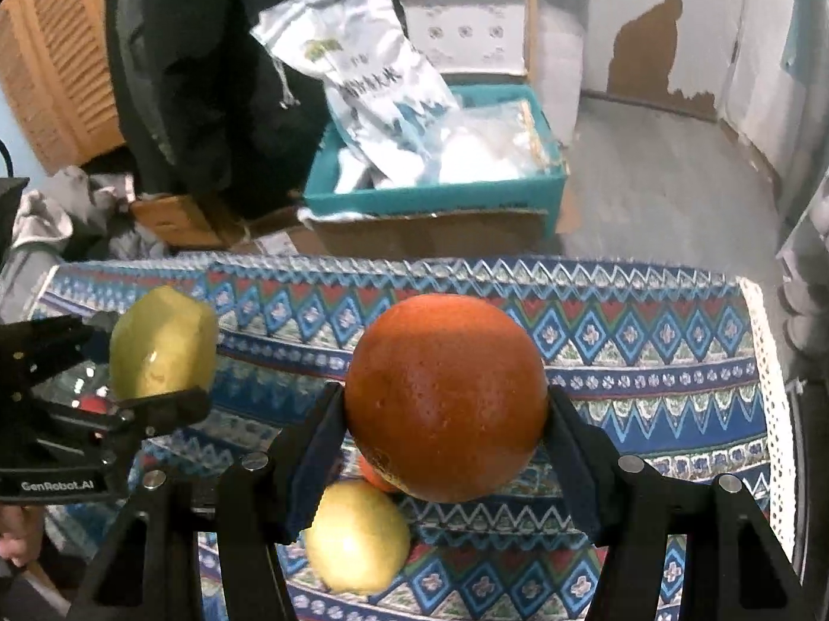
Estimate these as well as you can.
[request] In terms of the image's left and right, which way does the orange near (445, 381) go to reach the cloth near (659, 355)?
[reply] right
[request] is the orange near (445, 381) closer to the camera than the cloth near (659, 355) or farther? one word please
[reply] closer
[request] Does the orange near (445, 381) measure under 30 millimetres across?
[reply] no
